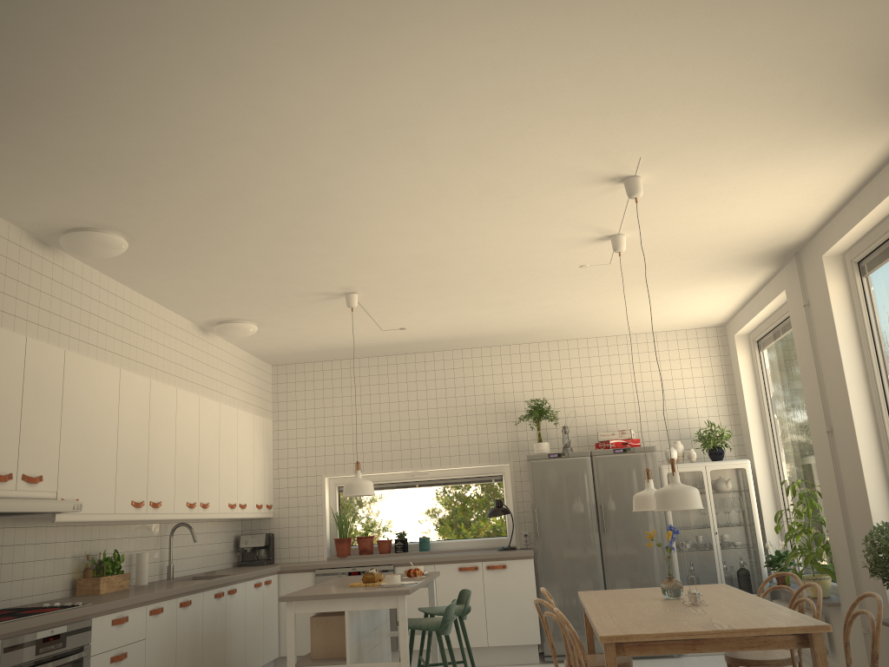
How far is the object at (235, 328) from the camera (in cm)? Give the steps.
Edges: (212, 329), (258, 329)
Actual span ≈ 37.4 cm
Apparent span = 258 - 212 = 46 px
Focal length ≈ 770 px
Depth = focal length × actual span / apparent span = 770 × 37.4 / 46 = 626.0 cm
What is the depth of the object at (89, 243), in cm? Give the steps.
Edges: (59, 241), (128, 245)
Actual span ≈ 38.6 cm
Apparent span = √((128 - 59)² + (245 - 241)²) = 69 px
Depth = focal length × actual span / apparent span = 770 × 38.6 / 69 = 430.8 cm
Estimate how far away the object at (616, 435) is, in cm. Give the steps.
Edges: (597, 437), (634, 433)
Actual span ≈ 34.4 cm
Apparent span = √((634 - 597)² + (437 - 433)²) = 37 px
Depth = focal length × actual span / apparent span = 770 × 34.4 / 37 = 715.9 cm
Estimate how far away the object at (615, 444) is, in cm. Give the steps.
Edges: (595, 445), (640, 443)
Actual span ≈ 42.0 cm
Apparent span = √((640 - 595)² + (445 - 443)²) = 45 px
Depth = focal length × actual span / apparent span = 770 × 42.0 / 45 = 718.7 cm
